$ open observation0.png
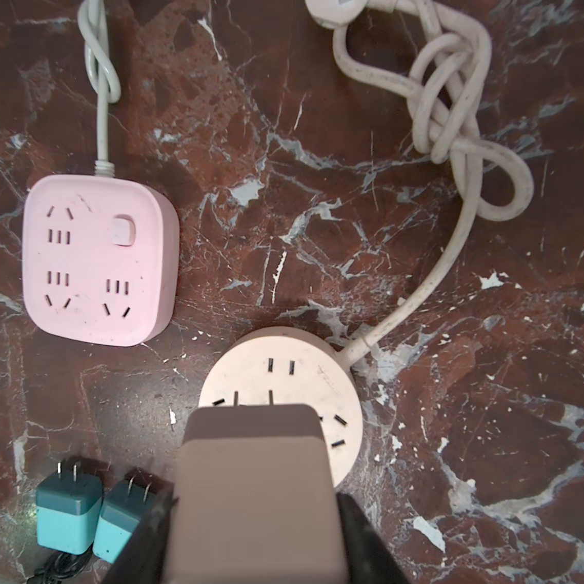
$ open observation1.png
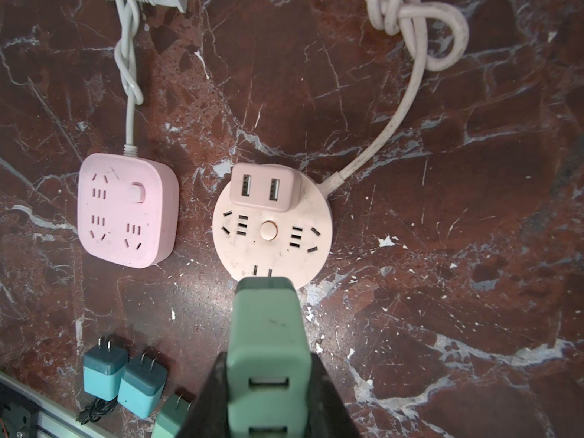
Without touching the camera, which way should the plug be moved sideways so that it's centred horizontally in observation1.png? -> right
